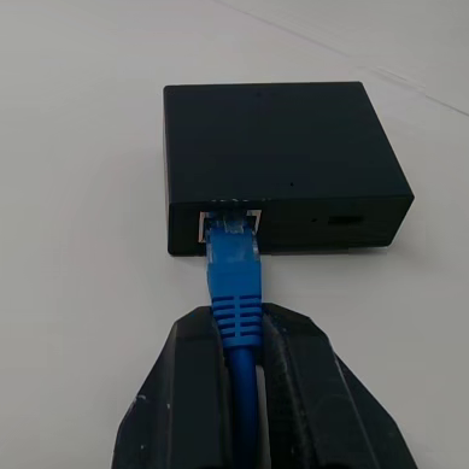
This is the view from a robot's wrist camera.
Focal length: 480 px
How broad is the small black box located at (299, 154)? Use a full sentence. A gripper closing on the small black box located at (299, 154) needs an opening of about 5.8 cm.
